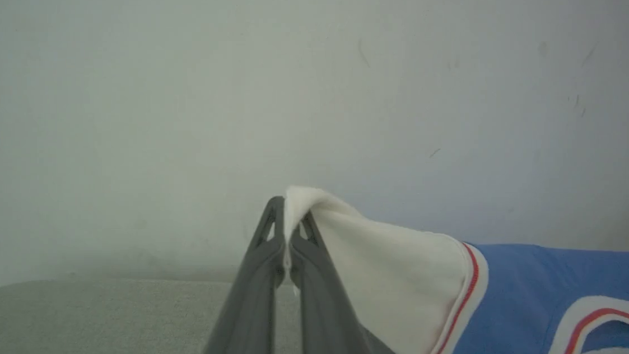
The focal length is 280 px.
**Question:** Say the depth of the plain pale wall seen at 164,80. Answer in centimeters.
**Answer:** Close to 29.7 centimeters.

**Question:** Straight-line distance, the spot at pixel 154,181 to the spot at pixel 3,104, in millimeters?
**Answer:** Looks like 201 millimeters.

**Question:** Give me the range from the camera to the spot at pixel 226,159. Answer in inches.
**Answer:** 13.9 inches from the camera.

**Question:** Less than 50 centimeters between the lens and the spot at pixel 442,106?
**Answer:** Yes.

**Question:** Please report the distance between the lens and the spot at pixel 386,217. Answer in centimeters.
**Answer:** The camera is 41.5 centimeters from the spot at pixel 386,217.

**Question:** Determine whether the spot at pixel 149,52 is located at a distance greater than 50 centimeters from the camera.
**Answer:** No.

